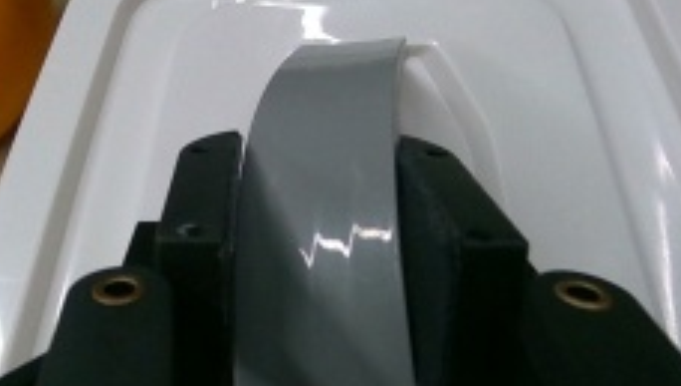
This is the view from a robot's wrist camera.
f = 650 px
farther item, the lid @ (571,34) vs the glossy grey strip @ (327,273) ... the lid
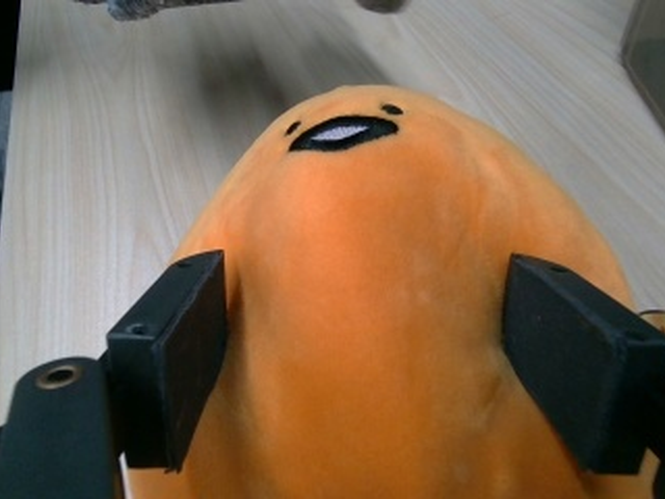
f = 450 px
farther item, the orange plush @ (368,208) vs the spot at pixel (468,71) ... the spot at pixel (468,71)
